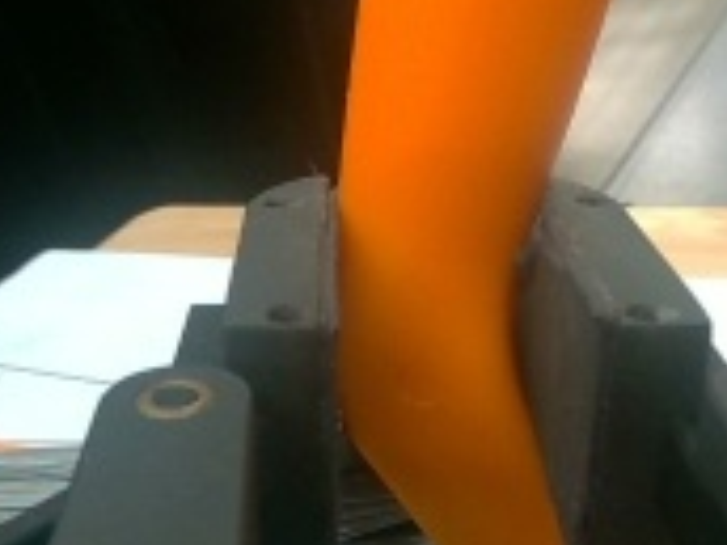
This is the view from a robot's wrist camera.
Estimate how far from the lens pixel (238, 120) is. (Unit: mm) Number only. 1546
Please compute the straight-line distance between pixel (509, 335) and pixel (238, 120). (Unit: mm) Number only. 1486
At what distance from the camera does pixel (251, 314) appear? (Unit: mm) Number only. 79
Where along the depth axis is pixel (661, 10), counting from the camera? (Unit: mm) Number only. 2940
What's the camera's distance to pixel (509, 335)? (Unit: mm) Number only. 101
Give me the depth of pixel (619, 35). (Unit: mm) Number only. 2839
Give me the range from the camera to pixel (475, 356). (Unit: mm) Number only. 98
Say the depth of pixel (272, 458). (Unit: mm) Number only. 80
